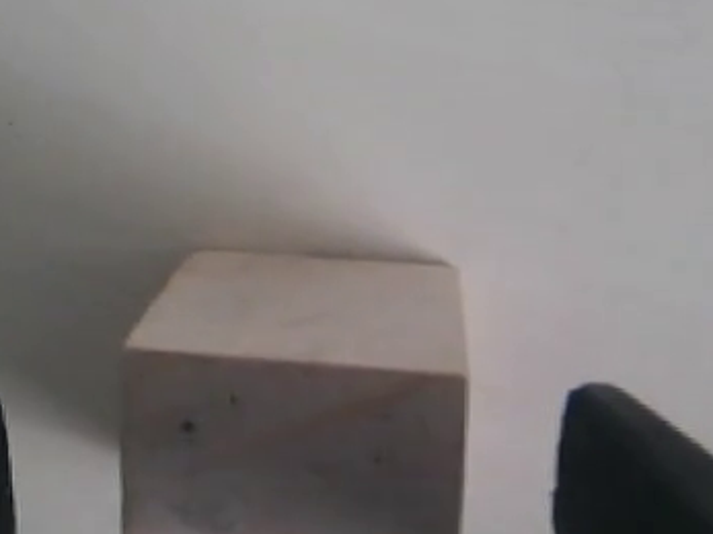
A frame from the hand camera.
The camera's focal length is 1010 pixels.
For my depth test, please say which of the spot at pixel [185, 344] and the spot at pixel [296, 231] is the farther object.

the spot at pixel [296, 231]

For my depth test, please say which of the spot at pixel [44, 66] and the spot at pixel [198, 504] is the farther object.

the spot at pixel [44, 66]

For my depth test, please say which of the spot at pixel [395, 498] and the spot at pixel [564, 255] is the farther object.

the spot at pixel [564, 255]

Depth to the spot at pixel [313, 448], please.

4.6 inches

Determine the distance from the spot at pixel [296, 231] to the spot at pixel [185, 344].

1.5 inches

